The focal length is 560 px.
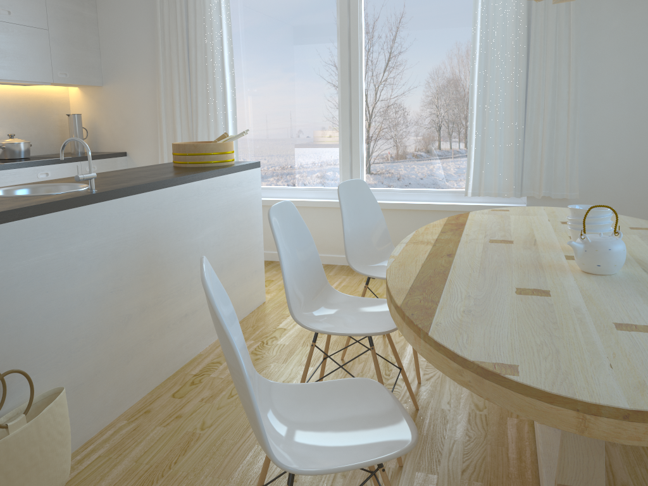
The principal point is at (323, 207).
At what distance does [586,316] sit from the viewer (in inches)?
53.9

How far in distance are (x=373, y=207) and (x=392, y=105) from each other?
1.68 m

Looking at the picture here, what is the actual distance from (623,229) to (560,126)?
177 centimetres

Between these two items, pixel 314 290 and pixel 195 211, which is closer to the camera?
pixel 314 290

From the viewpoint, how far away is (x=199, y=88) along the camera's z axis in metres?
4.73

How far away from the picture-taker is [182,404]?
8.02ft

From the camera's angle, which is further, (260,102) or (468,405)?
(260,102)

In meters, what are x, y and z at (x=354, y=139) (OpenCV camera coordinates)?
(0.24, -0.55, 4.56)

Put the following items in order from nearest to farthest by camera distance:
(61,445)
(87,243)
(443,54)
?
(61,445) → (87,243) → (443,54)

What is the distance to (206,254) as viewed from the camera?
3022 mm

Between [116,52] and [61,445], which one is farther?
[116,52]

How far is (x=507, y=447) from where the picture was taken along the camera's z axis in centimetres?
208

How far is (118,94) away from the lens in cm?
509

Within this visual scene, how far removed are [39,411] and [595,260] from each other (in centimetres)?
187

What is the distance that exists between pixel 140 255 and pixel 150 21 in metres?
3.12

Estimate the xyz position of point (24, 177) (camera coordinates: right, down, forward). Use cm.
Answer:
(-218, -22, 407)

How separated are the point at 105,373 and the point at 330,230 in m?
2.64

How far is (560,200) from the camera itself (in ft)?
13.5

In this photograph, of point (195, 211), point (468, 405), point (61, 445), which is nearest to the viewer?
point (61, 445)

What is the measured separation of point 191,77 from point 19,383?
334 centimetres

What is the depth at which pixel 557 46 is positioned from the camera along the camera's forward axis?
3.90 meters

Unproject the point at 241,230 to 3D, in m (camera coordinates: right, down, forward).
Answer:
(-0.50, 0.14, 3.42)

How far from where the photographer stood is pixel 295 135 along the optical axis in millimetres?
4740
